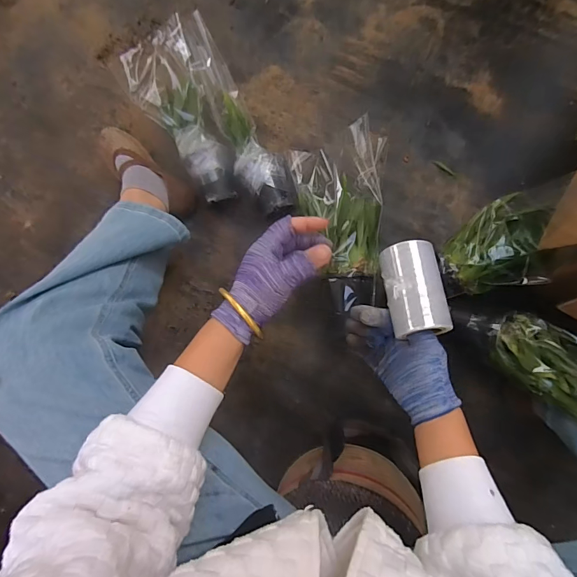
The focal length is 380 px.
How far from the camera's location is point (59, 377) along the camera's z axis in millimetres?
419

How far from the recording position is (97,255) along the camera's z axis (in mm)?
548

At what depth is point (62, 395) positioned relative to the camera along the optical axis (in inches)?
16.36

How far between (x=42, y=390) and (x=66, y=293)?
0.129 metres

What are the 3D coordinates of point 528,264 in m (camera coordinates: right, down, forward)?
(0.339, -0.033, 0.537)

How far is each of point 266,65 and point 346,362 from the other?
617 millimetres

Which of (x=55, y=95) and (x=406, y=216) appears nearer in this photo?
(x=406, y=216)

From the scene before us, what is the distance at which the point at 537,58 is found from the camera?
68.2 centimetres

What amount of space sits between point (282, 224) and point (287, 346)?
343 millimetres

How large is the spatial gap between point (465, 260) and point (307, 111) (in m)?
0.425

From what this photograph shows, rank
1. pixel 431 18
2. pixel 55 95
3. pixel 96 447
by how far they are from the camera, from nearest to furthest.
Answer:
pixel 96 447
pixel 431 18
pixel 55 95

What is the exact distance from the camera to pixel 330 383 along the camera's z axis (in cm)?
68.6

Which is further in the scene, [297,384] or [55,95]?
[55,95]

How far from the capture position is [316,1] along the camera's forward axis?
76.2 cm

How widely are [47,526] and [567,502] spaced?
2.457 feet

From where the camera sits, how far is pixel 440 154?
696mm

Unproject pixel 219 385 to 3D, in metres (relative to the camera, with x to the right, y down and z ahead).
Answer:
(-0.070, 0.100, 0.396)

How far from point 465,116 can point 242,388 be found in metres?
0.642

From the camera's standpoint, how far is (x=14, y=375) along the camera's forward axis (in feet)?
1.329

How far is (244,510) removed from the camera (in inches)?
17.01

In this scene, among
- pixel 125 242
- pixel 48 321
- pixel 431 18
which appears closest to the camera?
pixel 48 321

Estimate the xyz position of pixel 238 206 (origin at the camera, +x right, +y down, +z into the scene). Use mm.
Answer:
(-98, -162, 766)

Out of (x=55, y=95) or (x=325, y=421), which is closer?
(x=325, y=421)
